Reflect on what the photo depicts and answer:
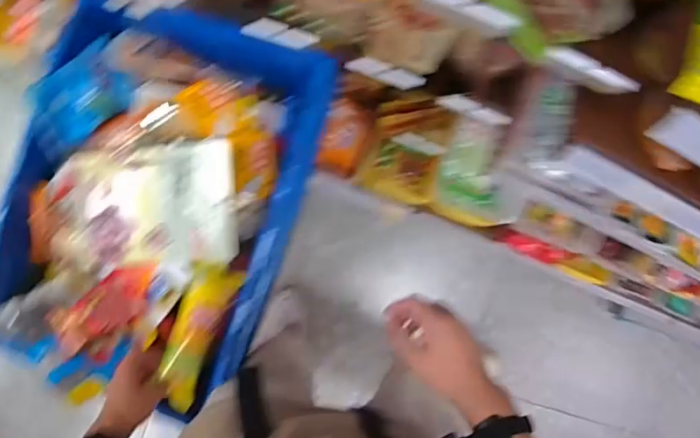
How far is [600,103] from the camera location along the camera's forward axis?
58.8 cm

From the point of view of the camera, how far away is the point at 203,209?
2.486 feet

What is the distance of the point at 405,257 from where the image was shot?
1606mm

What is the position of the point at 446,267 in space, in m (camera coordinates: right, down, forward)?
(0.278, 0.139, 1.553)

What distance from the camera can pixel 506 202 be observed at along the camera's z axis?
1.023m

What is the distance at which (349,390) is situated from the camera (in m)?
1.501

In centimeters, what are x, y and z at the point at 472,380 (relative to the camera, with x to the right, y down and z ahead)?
(13.6, 17.6, 57.1)

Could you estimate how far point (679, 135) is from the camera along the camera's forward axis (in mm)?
402

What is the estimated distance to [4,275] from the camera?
2.447 feet

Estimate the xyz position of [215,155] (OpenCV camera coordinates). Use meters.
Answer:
(-0.191, -0.090, 0.756)

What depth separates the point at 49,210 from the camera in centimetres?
77.1

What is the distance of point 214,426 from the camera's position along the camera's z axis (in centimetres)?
57.2
